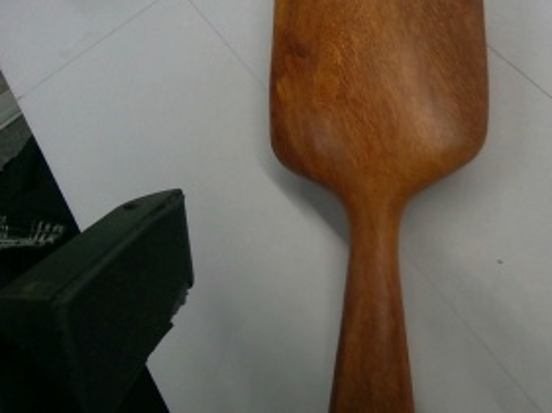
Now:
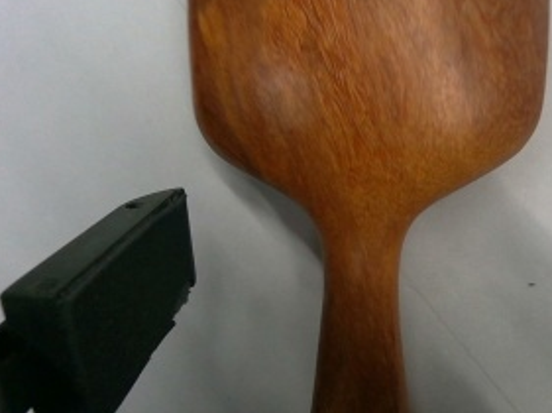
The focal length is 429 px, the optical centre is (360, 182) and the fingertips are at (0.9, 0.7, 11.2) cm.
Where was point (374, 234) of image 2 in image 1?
[380, 209]
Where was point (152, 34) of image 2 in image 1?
[241, 103]
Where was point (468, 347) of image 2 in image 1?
[455, 307]
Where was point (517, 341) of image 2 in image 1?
[492, 303]
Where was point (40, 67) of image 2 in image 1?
[166, 125]
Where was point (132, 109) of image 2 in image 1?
[225, 150]
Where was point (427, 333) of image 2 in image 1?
[424, 297]
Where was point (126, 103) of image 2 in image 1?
[221, 146]
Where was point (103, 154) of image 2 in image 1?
[203, 179]
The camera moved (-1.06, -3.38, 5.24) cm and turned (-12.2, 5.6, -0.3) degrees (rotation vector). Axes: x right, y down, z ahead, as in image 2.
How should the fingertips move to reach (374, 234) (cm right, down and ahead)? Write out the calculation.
Same point in image 1: (380, 209)
Lens distortion: small
With the camera's turn undone = (380, 209) rotated by (12.2, -5.6, 0.3) degrees = (338, 117)
Disparity in y = 117 - 234 = -117 px
Pixels from centre = 117 - 182 = -65 px
Depth = (focal length * move down - pixels from centre * move ahead) / disparity = (429 * (-3.38) - (-65) * 5.24) / (-117) = (-1450.02 - (-340.6)) / (-117) = -1109.42 / (-117) = 9.5 cm
Right of the camera = (x - centre x) * depth / focal length = (374 - 360) * 9.5 / 429 = 0.3 cm
Down from the camera = (y - centre y) * depth / focal length = (234 - 182) * 9.5 / 429 = 1.2 cm
Offset = (right, down, depth) - fingertips = (0.3, 1.2, 9.5) - (0.9, 0.7, 11.2) = (-0.6, 0.5, -1.7) cm
Between the fingers? yes
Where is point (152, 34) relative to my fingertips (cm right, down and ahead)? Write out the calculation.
Same point in image 1: (241, 103)
Lens distortion: small
With the camera's turn undone = (241, 103) rotated by (12.2, -5.6, 0.3) degrees = (185, -2)
Disparity in y = -2 - 34 = -36 px
Pixels from centre = -2 - 182 = -184 px
Depth = (focal length * move down - pixels from centre * move ahead) / disparity = (429 * (-3.38) - (-184) * 5.24) / (-36) = (-1450.02 - (-964.16)) / (-36) = -485.86 / (-36) = 13.5 cm
Right of the camera = (x - centre x) * depth / focal length = (152 - 360) * 13.5 / 429 = -6.5 cm
Down from the camera = (y - centre y) * depth / focal length = (34 - 182) * 13.5 / 429 = -4.7 cm
Offset = (right, down, depth) - fingertips = (-6.5, -4.7, 13.5) - (0.9, 0.7, 11.2) = (-7.4, -5.4, 2.3) cm
Between the fingers? no
